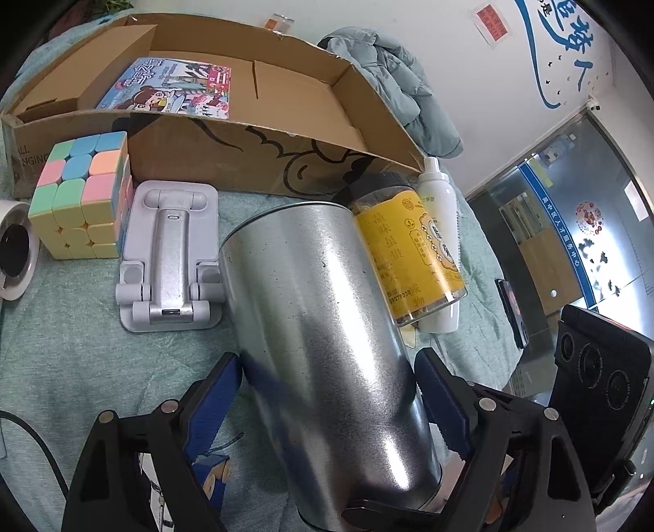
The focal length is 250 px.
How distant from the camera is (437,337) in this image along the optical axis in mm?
257

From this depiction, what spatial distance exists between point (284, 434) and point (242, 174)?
178 millimetres

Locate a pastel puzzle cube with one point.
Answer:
(82,197)

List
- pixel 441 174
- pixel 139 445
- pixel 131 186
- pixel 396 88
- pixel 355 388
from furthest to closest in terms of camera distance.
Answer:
pixel 396 88, pixel 441 174, pixel 131 186, pixel 355 388, pixel 139 445

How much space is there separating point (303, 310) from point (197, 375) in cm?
8.1

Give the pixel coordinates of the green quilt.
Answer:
(82,336)

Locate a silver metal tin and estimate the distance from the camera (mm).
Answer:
(327, 336), 99 mm

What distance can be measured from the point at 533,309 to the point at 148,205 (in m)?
2.689

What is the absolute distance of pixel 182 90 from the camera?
0.155 m

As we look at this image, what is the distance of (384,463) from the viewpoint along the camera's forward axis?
0.279 feet

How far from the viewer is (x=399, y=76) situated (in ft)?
1.515

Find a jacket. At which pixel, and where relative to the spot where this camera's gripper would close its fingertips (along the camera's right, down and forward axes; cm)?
[393, 82], offset (16.1, -52.6, 32.3)

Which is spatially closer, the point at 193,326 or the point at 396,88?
the point at 193,326

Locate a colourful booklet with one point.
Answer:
(172,88)

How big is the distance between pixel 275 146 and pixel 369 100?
29.5 cm

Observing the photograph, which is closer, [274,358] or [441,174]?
[274,358]

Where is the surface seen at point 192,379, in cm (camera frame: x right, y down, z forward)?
(-7.7, 5.5, 12.3)

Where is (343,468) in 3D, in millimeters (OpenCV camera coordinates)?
(7, 77, 85)

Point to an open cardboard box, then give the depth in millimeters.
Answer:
[229, 164], 161 millimeters

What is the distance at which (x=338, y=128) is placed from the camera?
33.1cm

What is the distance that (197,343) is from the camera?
0.437 feet

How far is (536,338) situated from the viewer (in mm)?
1775

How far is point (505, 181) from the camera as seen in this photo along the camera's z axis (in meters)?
1.911
